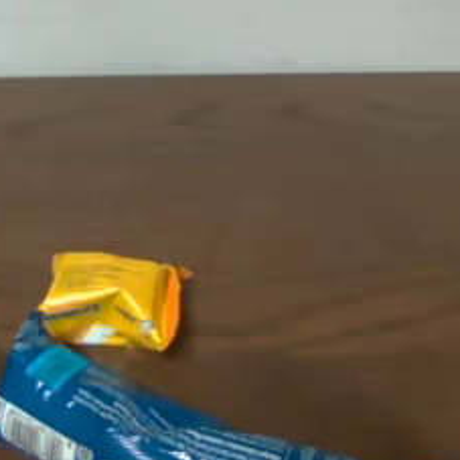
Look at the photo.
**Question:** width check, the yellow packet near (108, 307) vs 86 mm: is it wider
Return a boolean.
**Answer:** False

